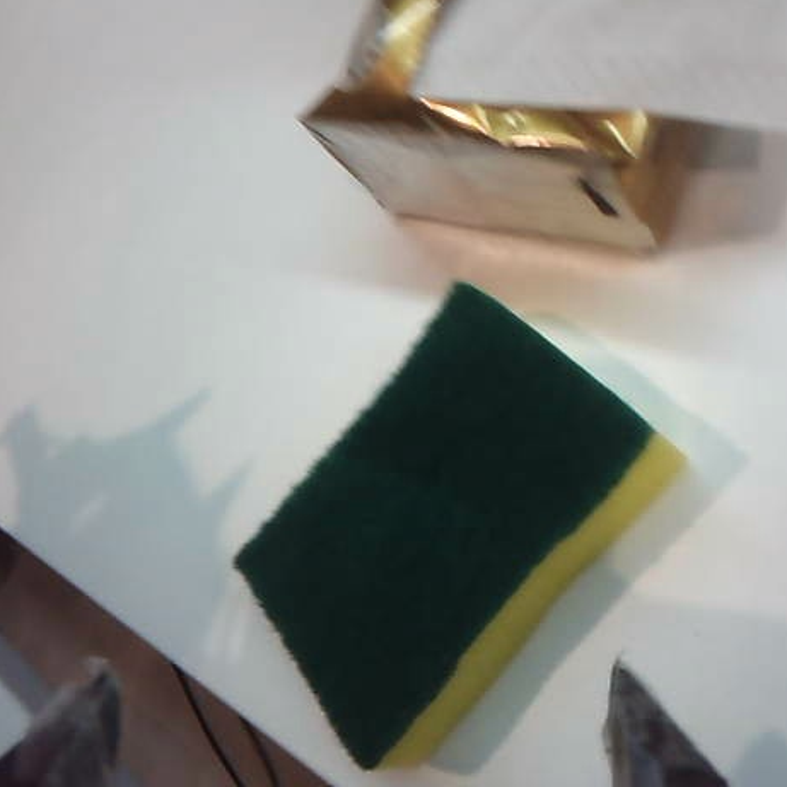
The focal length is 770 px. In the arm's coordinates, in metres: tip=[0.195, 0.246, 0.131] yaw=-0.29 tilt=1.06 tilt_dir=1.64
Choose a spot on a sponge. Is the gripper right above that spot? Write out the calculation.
Sponge: pixel (424, 547)
Going straight down, the gripper lands at: (648, 697)
Gap right in the picture ≈ -0.043 m
Gap up in the picture ≈ 0.032 m
Picture right, in the arm's axes = (cos(yaw), sin(yaw)) = (cos(-0.29), sin(-0.29)) = (0.958, -0.286)
Picture up, in the arm's axes = (-sin(yaw), cos(yaw)) = (0.286, 0.958)
Move = gap right × picture right + gap up × picture up = -0.043 × (0.958, -0.286) + 0.032 × (0.286, 0.958) = (-0.032, 0.043) m
Goal = tip + move = (0.195, 0.246) + (-0.032, 0.043) = (0.163, 0.289) m
Distance to move = √((-0.032)² + 0.043²) = 0.054 m
Lined up (within 0.02 m)? 0.054 ≥ 0.02, so no
